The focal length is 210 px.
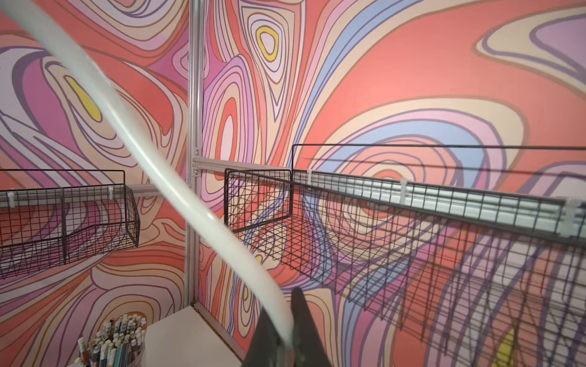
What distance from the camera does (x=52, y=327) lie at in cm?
49.0

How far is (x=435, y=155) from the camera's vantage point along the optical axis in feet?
0.957

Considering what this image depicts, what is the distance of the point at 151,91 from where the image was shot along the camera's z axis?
0.591 metres

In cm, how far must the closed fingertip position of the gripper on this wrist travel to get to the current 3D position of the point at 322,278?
35.7

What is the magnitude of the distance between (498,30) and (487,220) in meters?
0.216

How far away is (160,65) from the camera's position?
0.603 meters

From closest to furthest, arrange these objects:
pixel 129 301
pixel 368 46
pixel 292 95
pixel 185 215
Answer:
1. pixel 185 215
2. pixel 368 46
3. pixel 292 95
4. pixel 129 301

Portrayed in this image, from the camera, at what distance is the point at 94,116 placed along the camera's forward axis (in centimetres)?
50.8

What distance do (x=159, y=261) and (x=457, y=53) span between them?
32.80 inches

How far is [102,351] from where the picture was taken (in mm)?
312

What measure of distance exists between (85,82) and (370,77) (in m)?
0.381

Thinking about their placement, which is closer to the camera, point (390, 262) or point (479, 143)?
point (479, 143)

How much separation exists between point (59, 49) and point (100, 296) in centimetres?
72.4

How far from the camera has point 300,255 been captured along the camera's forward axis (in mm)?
453

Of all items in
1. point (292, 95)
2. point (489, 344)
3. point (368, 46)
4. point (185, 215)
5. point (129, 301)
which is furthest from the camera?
point (129, 301)

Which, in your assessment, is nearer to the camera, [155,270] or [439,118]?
[439,118]

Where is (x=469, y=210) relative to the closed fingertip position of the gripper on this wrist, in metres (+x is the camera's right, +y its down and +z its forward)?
(0.209, -0.022, 0.135)

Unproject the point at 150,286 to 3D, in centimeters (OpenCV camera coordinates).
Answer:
(-41.4, 30.0, 64.1)

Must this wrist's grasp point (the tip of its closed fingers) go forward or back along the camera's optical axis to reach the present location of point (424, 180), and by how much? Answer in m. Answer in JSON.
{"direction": "forward", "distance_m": 0.206}

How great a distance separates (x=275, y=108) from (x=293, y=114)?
0.189ft

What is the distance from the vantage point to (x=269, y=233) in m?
0.514

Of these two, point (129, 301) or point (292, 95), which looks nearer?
point (292, 95)

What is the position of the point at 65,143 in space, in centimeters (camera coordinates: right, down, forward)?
(-50.6, -8.6, 47.5)

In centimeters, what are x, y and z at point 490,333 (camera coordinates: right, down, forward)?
(26.1, 17.5, 25.7)

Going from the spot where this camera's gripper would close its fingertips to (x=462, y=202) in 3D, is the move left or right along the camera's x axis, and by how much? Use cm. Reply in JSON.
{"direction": "right", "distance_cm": 20.4}

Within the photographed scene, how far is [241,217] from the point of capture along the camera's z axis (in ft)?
1.901

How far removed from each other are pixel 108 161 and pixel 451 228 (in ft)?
2.431
